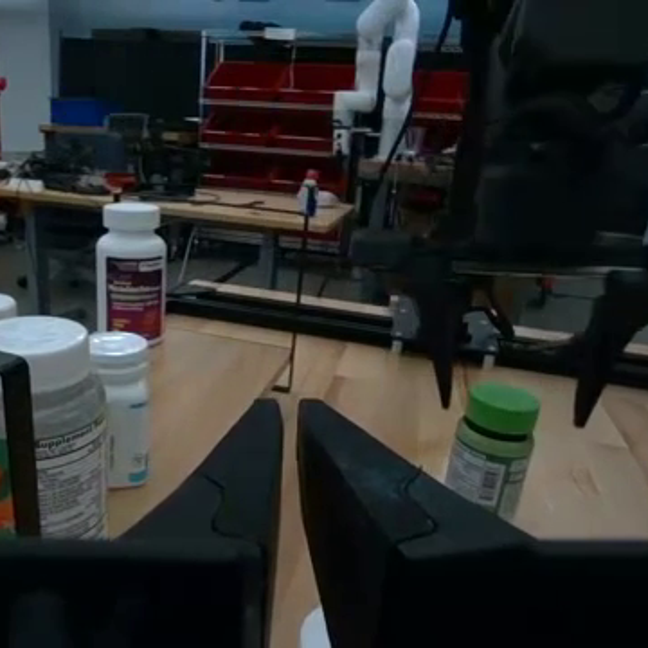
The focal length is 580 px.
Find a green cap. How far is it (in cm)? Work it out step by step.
Position in the image: (501, 404)
Opposite edges: (468, 400), (537, 417)
Apparent size = √((537 - 468)² + (417 - 400)²) = 71 px
Actual size ≈ 4.3 cm
Depth = focal length · actual size / apparent size = 580 · 4.3 / 71 = 35.1 cm
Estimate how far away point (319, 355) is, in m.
0.70
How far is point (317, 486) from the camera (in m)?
0.09
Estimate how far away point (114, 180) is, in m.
2.71
